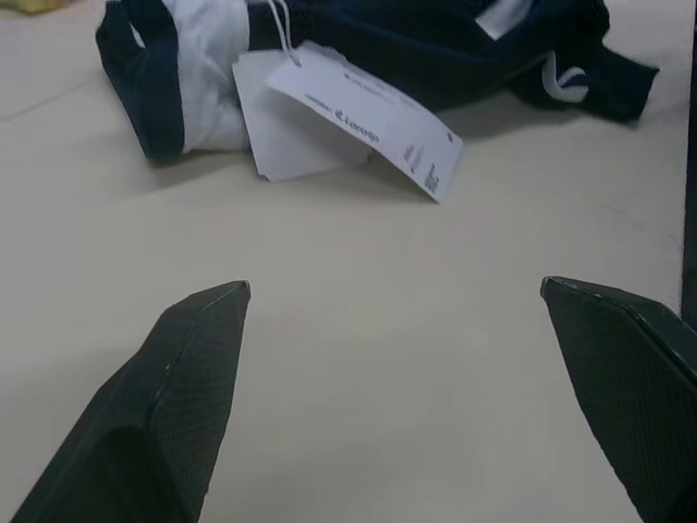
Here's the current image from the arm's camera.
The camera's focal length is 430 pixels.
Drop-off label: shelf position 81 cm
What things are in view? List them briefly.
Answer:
Dark blue and white fabric item, white tags on string, pale surface, two dark gripper fingers
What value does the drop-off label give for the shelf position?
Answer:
81 cm
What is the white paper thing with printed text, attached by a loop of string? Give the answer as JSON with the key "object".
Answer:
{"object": "tag"}
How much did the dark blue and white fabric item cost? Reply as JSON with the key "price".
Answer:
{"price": "can't tell from the photo"}
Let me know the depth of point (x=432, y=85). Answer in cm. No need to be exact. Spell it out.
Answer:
twenty-six centimetres
